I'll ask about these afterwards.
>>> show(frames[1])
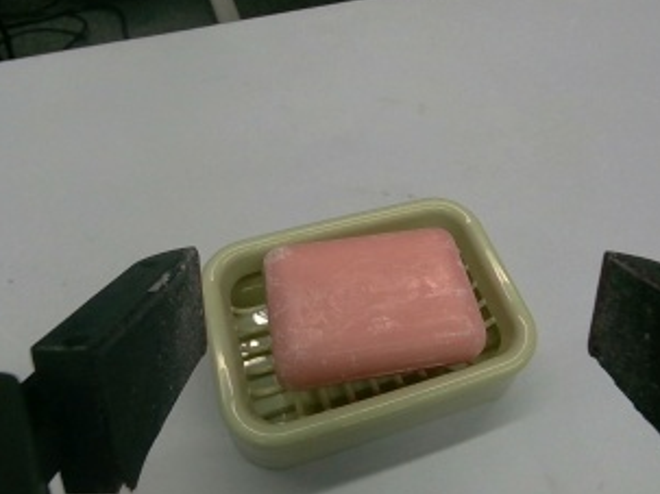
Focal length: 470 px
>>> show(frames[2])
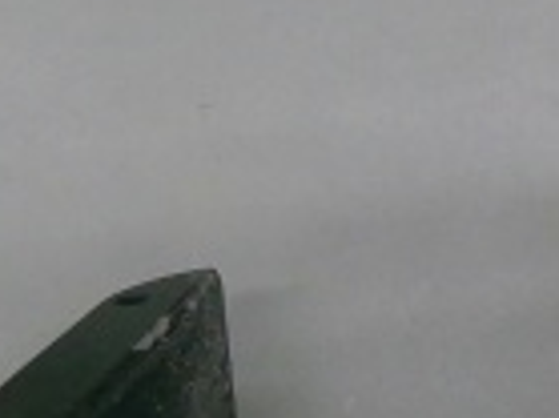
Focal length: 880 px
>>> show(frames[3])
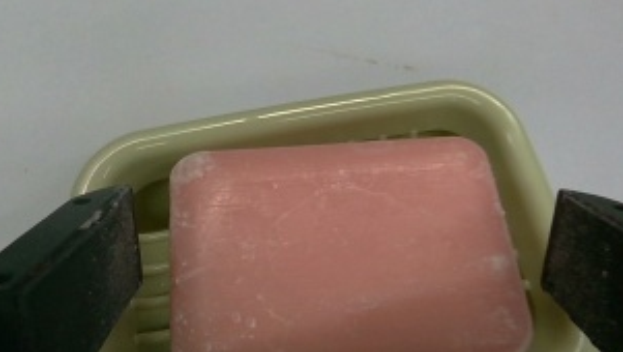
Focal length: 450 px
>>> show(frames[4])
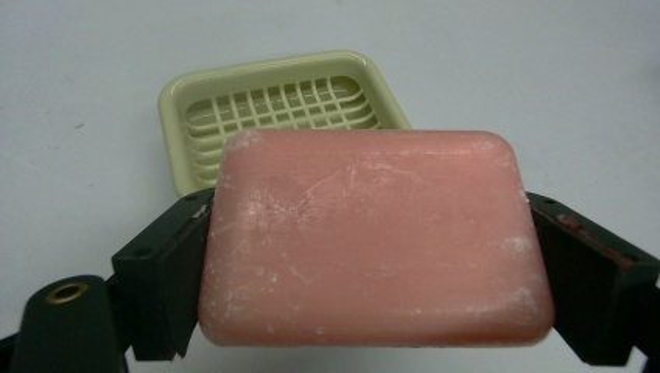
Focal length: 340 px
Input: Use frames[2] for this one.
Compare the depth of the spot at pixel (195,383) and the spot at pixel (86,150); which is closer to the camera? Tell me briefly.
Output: That's the spot at pixel (195,383).
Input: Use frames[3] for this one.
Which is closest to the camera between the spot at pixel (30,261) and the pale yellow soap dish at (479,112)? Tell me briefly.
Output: The spot at pixel (30,261) sits closer.
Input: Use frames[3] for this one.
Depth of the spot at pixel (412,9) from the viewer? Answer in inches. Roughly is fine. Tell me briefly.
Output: Maybe 7 in.
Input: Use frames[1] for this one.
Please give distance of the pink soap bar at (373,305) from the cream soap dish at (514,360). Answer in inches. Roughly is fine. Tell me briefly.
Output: That's roughly 2 in.
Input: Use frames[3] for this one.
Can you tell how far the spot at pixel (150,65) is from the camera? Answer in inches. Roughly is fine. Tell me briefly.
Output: 6 in from the camera.
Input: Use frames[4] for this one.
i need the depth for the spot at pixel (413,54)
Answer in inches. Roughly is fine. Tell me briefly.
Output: I'd say 10 in.
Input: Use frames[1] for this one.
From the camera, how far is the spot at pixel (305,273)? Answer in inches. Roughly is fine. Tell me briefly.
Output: Roughly 7 in from the viewpoint.
